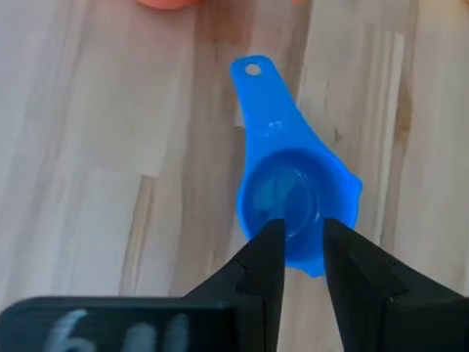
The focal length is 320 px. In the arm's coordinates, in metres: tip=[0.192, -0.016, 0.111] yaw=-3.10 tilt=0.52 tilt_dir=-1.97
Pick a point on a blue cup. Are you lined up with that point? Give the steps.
Blue cup: at (301, 189)
Spot straight below the gripper: (252, 224)
Gap right in the image ≈ 0.032 m
Gap up in the image ≈ 0.026 m
Image right, in the arm's axes = (cos(yaw), sin(yaw)) = (cos(-3.10), sin(-3.10)) = (-0.999, -0.042)
Image up, in the arm's axes = (-sin(yaw), cos(yaw)) = (0.042, -0.999)
Move = gap right × image right + gap up × image up = 0.032 × (-0.999, -0.042) + 0.026 × (0.042, -0.999) = (-0.031, -0.027) m
Goal = tip + move = (0.192, -0.016) + (-0.031, -0.027) = (0.161, -0.043) m
Distance to move = √((-0.031)² + (-0.027)²) = 0.041 m
Lined up (within 0.02 m)? 0.041 ≥ 0.02, so no
